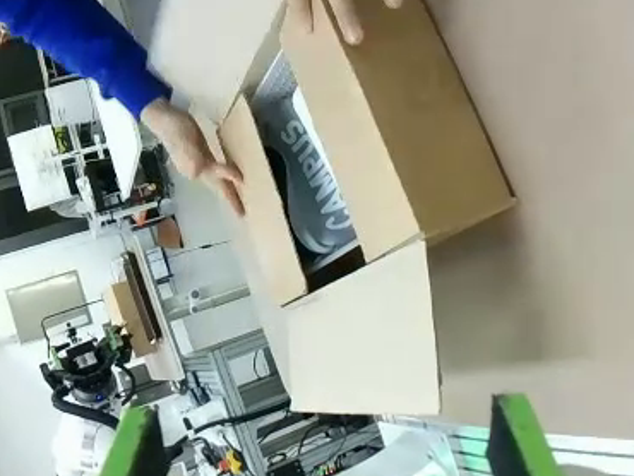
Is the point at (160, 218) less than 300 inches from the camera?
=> Yes.
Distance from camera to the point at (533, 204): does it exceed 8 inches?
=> Yes.
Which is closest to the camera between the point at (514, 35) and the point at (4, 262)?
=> The point at (514, 35).
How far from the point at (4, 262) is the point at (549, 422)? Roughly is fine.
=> Roughly 216 inches.
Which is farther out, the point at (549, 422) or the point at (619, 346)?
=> The point at (549, 422).
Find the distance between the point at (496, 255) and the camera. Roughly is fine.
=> Roughly 21 inches.
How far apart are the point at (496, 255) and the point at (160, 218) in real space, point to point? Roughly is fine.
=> Roughly 177 inches.
